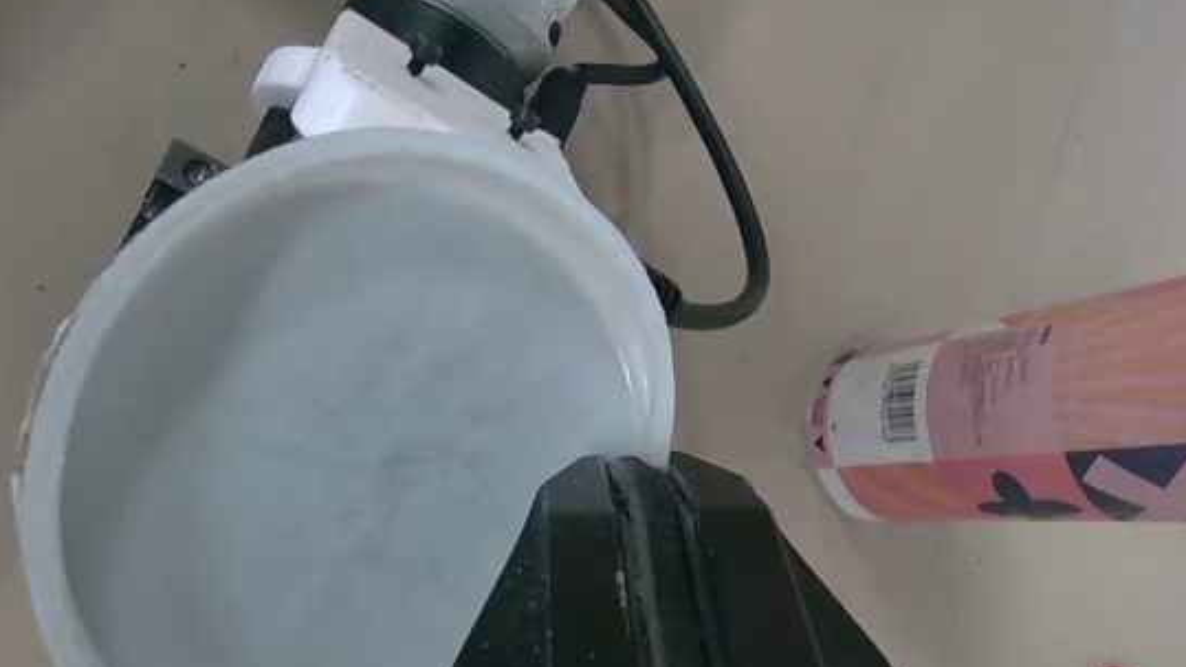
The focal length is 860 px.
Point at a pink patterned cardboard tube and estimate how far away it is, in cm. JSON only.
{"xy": [1114, 408], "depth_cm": 21.3}
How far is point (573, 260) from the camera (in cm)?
9.8
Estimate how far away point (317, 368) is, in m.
0.097
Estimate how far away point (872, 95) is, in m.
0.332
